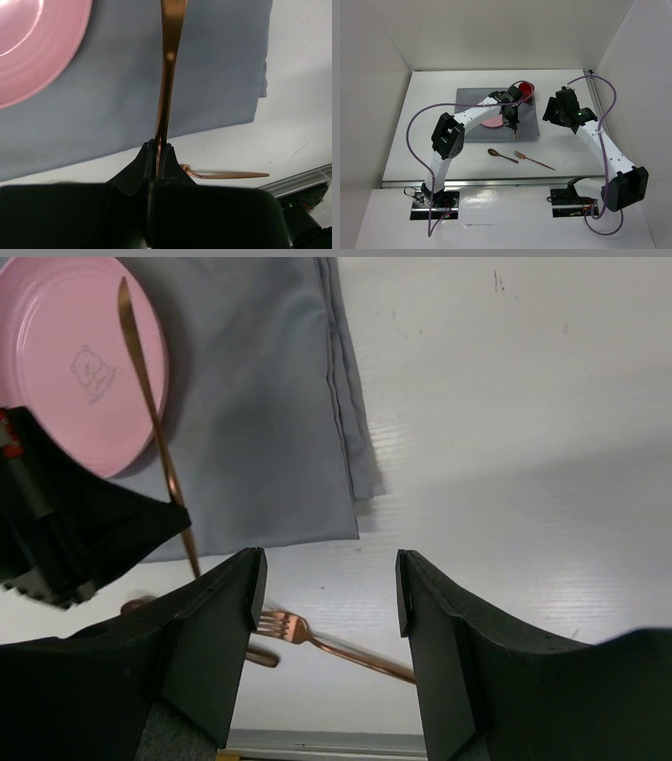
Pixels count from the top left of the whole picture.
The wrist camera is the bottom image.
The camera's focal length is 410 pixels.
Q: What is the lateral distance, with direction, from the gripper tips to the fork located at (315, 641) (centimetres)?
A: left by 2.0 centimetres
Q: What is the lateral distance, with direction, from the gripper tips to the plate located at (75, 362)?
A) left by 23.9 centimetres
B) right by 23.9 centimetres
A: A
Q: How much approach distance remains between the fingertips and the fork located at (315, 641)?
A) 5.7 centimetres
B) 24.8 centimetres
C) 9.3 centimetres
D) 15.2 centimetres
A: A
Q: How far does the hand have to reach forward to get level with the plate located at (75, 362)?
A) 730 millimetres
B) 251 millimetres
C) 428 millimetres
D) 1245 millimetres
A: B
